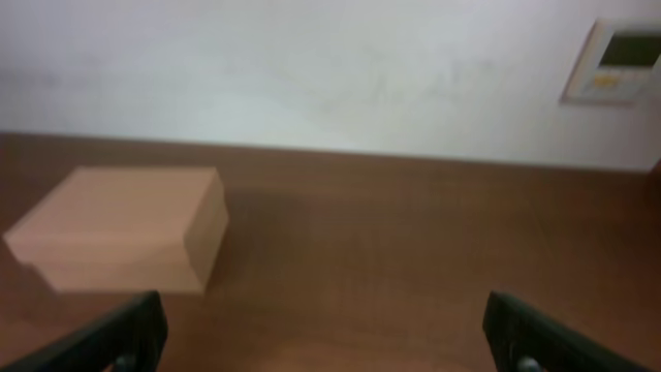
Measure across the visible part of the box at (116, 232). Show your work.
Actual size ≈ 16.2 cm
Opposite edges: (116, 168), (116, 290)
Size in the image = 290 - 168 = 122 px
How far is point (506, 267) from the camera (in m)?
0.453
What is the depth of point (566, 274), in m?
0.444
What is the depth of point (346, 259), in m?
0.464
